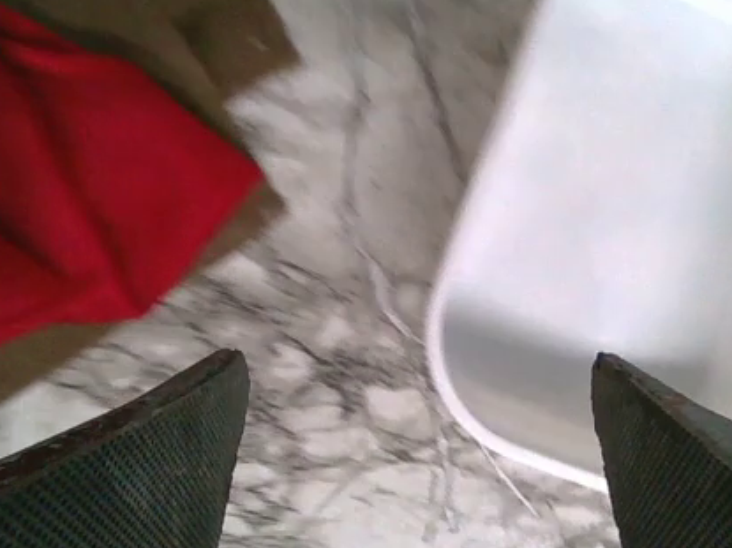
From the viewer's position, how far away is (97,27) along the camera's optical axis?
0.275m

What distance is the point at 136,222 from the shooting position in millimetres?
288

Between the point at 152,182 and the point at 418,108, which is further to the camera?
the point at 418,108

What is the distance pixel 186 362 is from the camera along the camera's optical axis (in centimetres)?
30.7

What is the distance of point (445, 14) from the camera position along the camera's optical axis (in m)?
0.320

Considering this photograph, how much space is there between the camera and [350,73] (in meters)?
0.317

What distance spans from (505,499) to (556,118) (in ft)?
0.584

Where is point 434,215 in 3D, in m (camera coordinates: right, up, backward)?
(0.032, 0.027, -0.315)

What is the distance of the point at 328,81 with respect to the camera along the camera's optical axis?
0.316 m

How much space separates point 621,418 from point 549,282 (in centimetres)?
19.5

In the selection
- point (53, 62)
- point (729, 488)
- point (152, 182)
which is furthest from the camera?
point (152, 182)

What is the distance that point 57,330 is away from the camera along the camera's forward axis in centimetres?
29.8

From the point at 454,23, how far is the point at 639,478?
0.256 meters

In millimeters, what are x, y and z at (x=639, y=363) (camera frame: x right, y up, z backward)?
(129, -42, -316)

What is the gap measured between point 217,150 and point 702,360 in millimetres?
243

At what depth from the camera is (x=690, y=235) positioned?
320mm

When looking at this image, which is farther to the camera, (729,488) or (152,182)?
(152,182)

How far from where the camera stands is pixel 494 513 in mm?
311

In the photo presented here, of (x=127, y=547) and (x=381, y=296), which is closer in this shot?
(x=127, y=547)

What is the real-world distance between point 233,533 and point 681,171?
265 mm

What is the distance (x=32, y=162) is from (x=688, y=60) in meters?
0.292

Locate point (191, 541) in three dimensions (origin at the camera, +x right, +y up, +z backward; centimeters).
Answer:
(-2.9, -4.4, -11.5)

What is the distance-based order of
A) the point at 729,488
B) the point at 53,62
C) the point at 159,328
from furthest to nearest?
the point at 159,328
the point at 53,62
the point at 729,488
